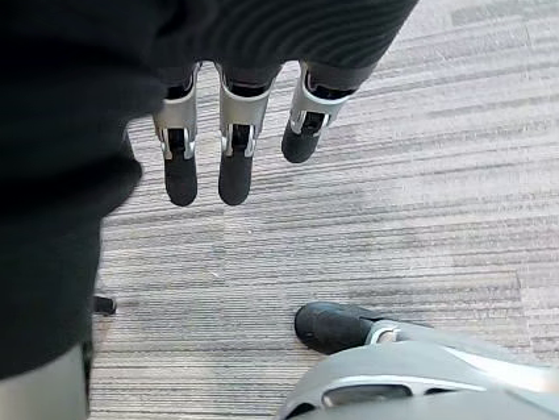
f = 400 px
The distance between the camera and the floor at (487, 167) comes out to 574 millimetres.
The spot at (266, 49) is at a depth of 81 millimetres.
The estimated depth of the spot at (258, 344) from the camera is 554 millimetres.
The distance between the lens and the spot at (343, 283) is 560 millimetres.
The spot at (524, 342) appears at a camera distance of 514 millimetres.
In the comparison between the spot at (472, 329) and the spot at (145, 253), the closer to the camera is the spot at (472, 329).
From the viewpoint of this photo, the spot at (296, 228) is 590 millimetres away.
